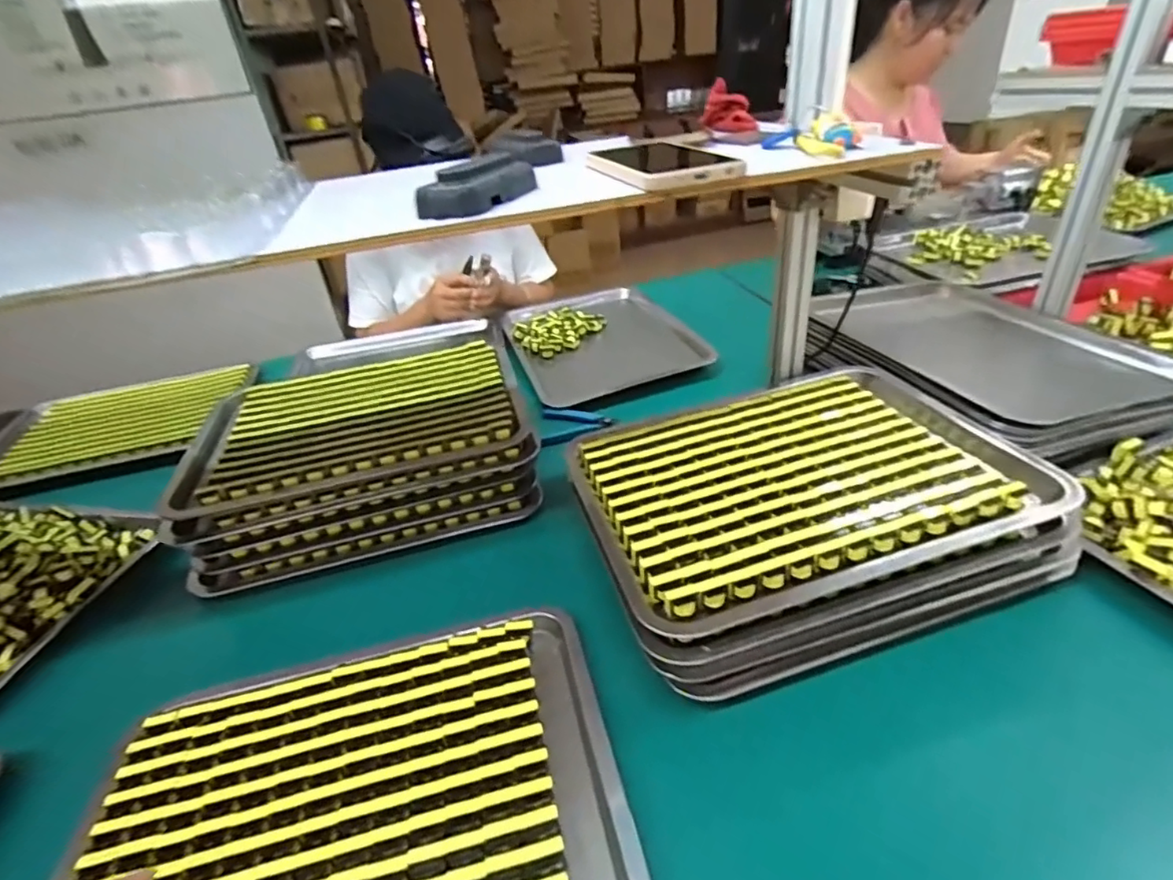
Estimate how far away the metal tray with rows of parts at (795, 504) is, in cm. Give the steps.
Endpoints: (638, 622), (1072, 476)
Real size: about 44.4 cm
Size in pixels = sqrt((1072 - 638)^2 + (622 - 476)^2) = 458 px
Focal length: about 580 px
Distance from the camera = focal length * real size / size in pixels = 580 * 44.4 / 458 = 56.2 cm
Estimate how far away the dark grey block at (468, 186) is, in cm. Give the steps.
Endpoints: (416, 208), (533, 166)
Real size: about 8.8 cm
Size in pixels = sqrt((533 - 416)^2 + (208 - 166)^2) = 124 px
Distance from the camera = focal length * real size / size in pixels = 580 * 8.8 / 124 = 41.2 cm
